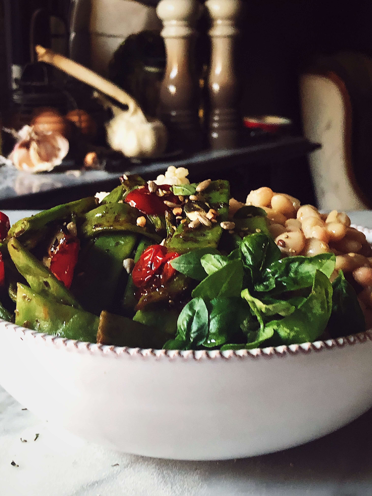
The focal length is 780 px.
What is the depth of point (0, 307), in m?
0.441
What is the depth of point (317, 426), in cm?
40.3
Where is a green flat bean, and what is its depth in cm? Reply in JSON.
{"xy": [54, 317], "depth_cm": 40.8}
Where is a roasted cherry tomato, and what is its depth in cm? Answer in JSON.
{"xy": [65, 259], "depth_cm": 44.2}
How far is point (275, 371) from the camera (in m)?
0.375
